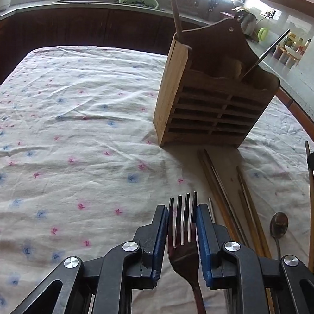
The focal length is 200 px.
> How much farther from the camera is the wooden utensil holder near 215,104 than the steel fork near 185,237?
around 111 mm
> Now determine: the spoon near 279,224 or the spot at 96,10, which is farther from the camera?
the spot at 96,10
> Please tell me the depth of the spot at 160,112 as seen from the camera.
around 262 mm
